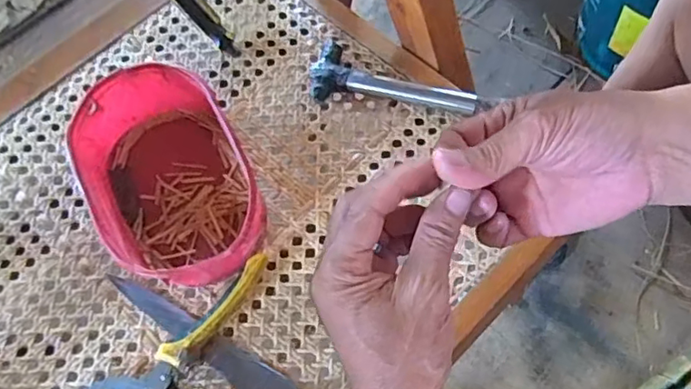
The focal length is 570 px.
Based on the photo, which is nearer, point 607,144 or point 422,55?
point 607,144

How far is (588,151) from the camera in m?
0.291

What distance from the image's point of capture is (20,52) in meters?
1.213

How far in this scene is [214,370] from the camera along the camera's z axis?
1.443ft

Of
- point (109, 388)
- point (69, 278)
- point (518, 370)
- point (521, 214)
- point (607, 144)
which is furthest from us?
point (518, 370)

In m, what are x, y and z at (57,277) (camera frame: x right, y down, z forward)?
(-0.232, 0.070, 0.493)

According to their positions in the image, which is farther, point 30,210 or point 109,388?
point 30,210

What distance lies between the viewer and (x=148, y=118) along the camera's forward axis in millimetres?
541

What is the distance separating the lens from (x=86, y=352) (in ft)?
1.515

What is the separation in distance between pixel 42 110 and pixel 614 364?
80.6 cm

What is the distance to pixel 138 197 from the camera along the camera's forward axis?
0.507 m

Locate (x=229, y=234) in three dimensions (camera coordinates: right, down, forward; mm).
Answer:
(-93, 34, 482)

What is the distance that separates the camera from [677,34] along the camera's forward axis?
55.8 cm

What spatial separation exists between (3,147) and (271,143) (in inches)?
9.53

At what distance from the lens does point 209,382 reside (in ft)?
1.428

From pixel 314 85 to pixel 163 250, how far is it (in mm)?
190

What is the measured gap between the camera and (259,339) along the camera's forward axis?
448 mm

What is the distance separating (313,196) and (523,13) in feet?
2.763

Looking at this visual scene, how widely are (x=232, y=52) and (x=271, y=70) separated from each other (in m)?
0.043

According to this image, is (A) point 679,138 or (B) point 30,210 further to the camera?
(B) point 30,210

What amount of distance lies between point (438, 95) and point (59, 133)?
343 millimetres

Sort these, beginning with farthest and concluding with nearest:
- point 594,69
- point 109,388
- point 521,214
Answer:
point 594,69 > point 109,388 > point 521,214

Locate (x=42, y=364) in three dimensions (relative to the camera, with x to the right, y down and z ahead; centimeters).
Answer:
(-23.2, 13.2, 46.2)
